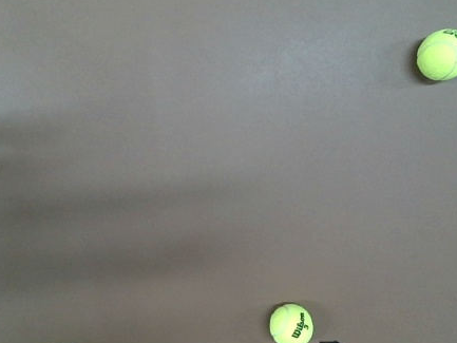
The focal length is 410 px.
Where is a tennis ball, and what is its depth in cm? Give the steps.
Position in the image: (291, 327)
Edges: (269, 326), (313, 326)
Size in the image = 313 - 269 = 44 px
Actual size ≈ 7.0 cm
Depth = focal length * actual size / size in the image = 410 * 7.0 / 44 = 65.2 cm
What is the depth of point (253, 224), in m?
0.648
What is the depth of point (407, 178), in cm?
62.4
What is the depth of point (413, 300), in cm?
66.5
